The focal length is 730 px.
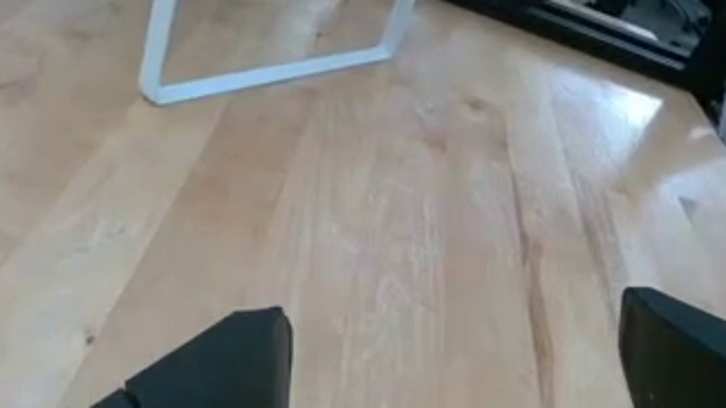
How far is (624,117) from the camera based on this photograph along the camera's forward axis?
2.096 feet

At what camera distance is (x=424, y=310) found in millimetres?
353

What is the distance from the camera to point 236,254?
34.3 cm

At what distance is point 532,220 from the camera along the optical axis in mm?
450

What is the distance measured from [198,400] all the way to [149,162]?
0.320 m

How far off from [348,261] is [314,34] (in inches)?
10.29

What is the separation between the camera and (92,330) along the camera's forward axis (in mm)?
283

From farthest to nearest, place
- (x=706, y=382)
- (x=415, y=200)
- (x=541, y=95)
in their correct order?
(x=541, y=95), (x=415, y=200), (x=706, y=382)

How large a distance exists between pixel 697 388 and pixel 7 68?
406 mm

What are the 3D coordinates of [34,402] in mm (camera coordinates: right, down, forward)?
(-112, 68, 252)

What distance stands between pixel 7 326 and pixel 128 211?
3.30 inches

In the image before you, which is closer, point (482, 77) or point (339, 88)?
point (339, 88)

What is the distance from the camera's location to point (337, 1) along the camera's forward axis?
25.23 inches

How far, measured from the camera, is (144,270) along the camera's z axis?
316 millimetres

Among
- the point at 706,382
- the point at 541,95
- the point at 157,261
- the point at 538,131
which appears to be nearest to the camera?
the point at 706,382

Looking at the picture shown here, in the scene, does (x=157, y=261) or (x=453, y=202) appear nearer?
(x=157, y=261)

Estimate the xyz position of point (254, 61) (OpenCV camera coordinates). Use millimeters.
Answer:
(-74, -97, 497)

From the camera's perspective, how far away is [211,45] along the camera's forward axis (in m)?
0.495

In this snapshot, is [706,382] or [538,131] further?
[538,131]

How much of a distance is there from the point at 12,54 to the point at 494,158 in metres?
0.306

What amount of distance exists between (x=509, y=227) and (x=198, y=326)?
209 millimetres

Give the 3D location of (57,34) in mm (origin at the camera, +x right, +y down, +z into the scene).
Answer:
(-186, -104, 445)

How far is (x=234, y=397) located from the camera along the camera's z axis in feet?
0.262
